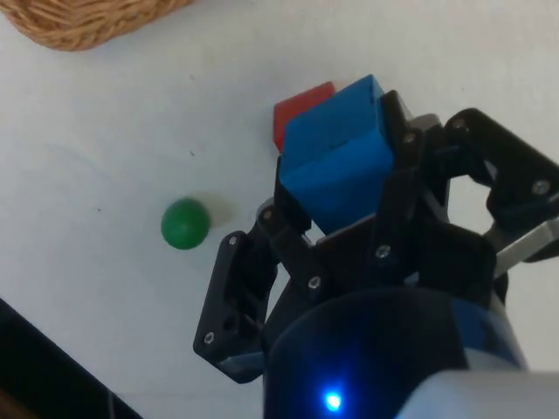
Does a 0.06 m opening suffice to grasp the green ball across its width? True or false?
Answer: True
